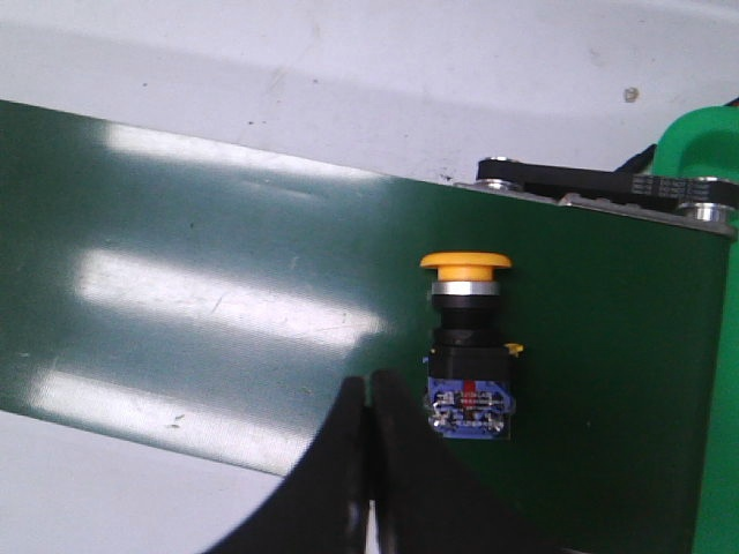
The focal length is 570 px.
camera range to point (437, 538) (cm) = 6.2
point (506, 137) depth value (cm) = 34.1
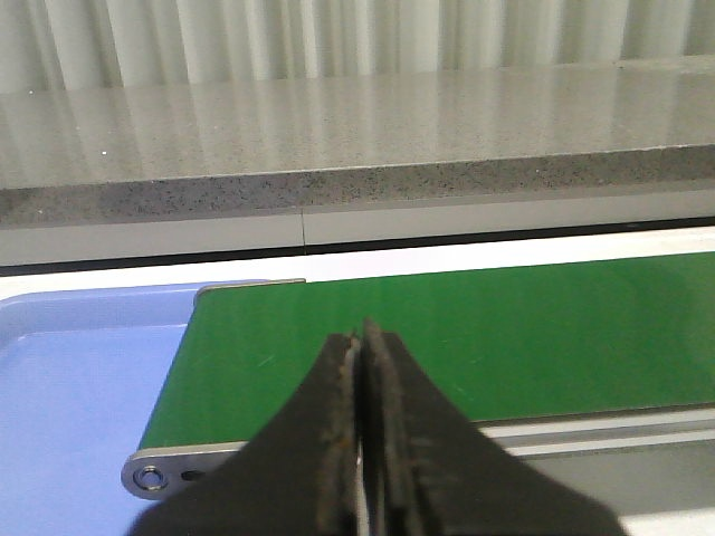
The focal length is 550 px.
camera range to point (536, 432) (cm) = 26.8
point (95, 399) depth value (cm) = 39.5
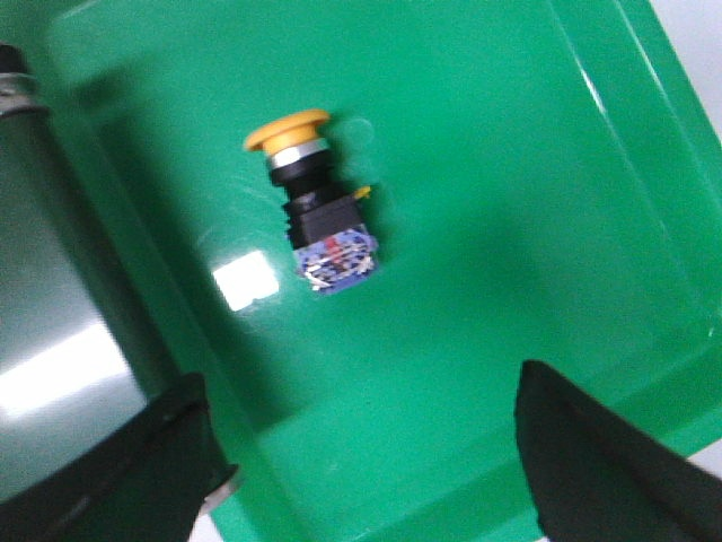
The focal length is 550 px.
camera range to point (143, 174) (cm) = 25.9
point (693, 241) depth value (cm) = 26.5
